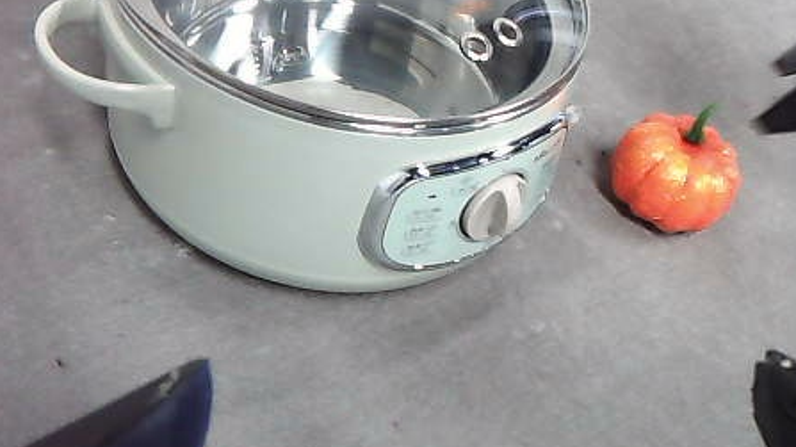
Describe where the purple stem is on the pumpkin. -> The stem is green, not purple; it's on top.
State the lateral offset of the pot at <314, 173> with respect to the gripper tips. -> 0.074 meters to the left
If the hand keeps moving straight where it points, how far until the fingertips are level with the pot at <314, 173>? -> approximately 0.218 meters
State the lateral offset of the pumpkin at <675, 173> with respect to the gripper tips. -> 0.117 meters to the right
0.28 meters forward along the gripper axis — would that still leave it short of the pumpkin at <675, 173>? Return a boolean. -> true
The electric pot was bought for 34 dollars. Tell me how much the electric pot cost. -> 34 dollars
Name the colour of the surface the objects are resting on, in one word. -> Grey
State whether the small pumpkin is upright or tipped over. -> The pumpkin is upright, with its stem pointing up.
